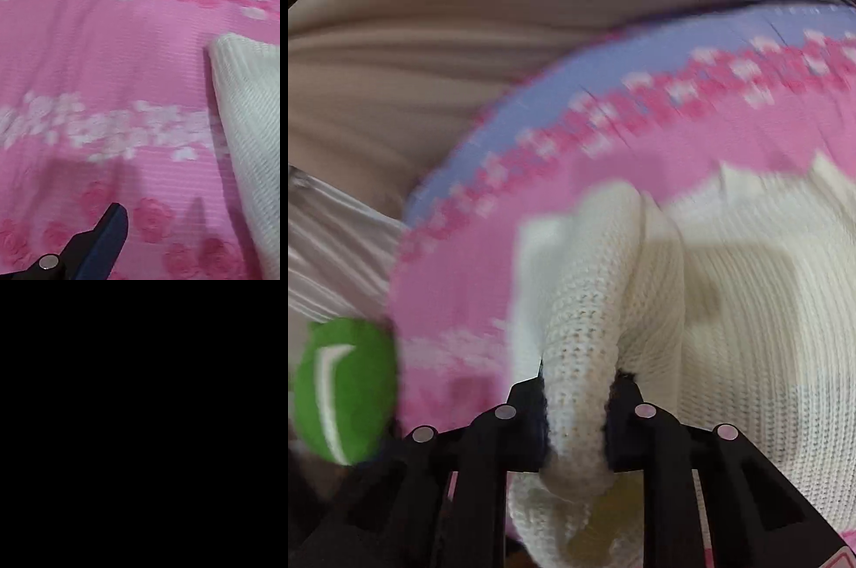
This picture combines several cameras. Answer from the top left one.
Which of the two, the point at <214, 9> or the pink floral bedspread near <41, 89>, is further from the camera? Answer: the point at <214, 9>
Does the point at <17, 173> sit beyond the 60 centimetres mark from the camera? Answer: no
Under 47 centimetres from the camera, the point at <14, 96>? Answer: yes
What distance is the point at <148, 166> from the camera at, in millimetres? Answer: 258 millimetres
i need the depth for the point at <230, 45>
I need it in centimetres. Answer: 27.8 centimetres
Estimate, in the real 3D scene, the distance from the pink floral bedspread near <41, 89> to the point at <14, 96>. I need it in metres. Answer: 0.033 metres
